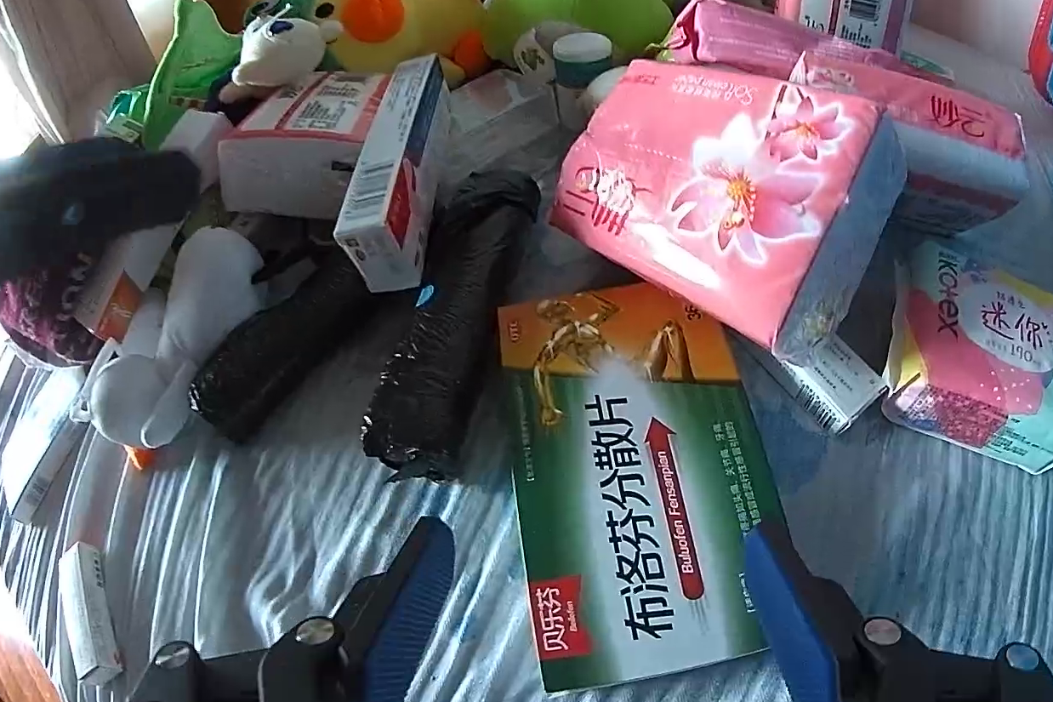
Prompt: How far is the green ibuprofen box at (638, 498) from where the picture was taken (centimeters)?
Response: 16.3 centimeters

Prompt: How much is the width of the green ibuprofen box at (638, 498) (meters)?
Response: 0.082 meters

